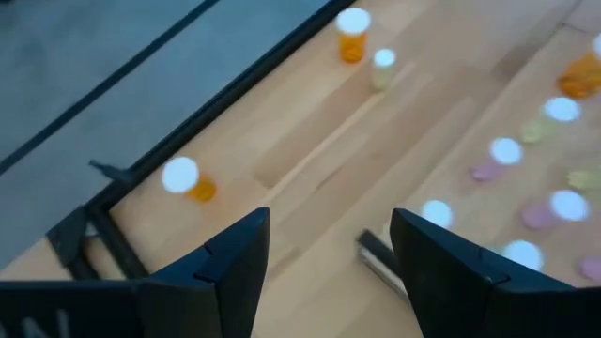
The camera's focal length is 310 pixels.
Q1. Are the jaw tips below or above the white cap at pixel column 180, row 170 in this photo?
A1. below

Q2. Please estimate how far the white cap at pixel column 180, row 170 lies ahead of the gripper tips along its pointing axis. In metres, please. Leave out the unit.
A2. 0.252

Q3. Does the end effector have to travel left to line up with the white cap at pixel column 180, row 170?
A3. yes

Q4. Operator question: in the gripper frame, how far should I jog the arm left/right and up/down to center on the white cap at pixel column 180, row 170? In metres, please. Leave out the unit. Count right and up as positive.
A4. (-0.161, -0.070)

